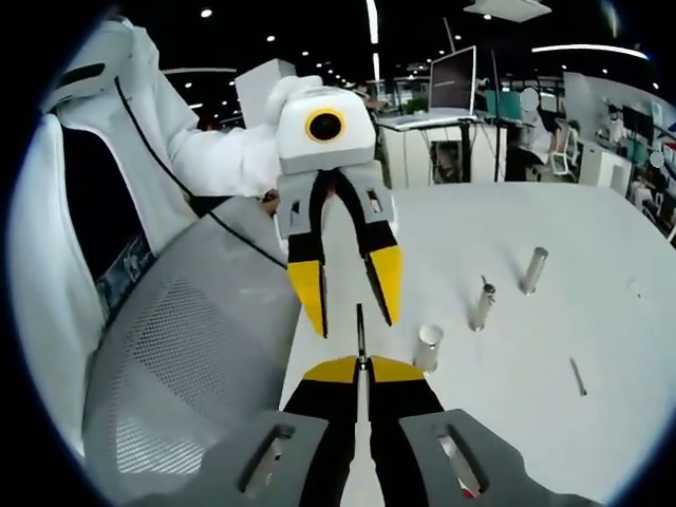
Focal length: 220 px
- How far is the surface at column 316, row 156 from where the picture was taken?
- Close to 155 millimetres.
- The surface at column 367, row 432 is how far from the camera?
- The surface at column 367, row 432 sits about 156 millimetres away.
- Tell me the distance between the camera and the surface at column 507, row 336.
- Estimated at 196 millimetres.
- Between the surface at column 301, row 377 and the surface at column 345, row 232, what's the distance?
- 285 millimetres or so.
